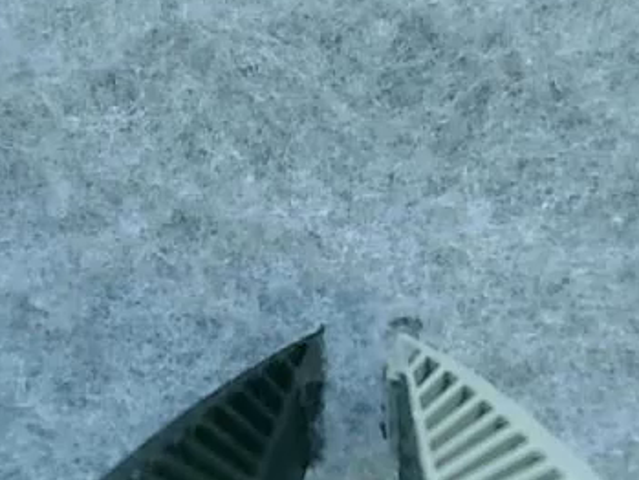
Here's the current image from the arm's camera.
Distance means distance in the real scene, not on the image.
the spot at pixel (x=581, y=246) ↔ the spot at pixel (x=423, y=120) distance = 3.2 centimeters.
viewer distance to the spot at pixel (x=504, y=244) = 13.1 centimeters.
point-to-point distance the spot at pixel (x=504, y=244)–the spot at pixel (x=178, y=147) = 5.6 centimeters.
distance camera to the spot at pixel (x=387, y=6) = 13.6 centimeters.
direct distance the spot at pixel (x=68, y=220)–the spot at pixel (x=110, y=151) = 1.4 centimeters.
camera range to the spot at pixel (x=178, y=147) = 14.0 centimeters.
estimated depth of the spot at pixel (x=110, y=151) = 14.1 centimeters.
